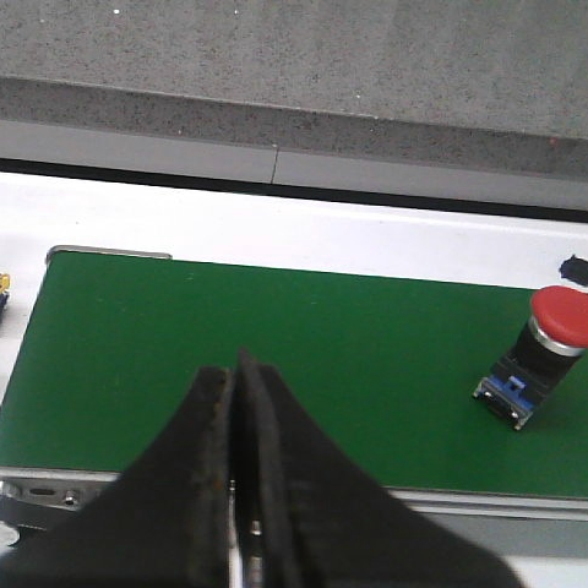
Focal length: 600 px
Operator: The red button @ (569, 315) — how far ahead of the fingertips along the approach axis? [millimeters]
Robot: around 174mm
Operator: How far is the red button @ (569, 315) laterally from where the fingertips are? [millimeters]
Robot: right by 168mm
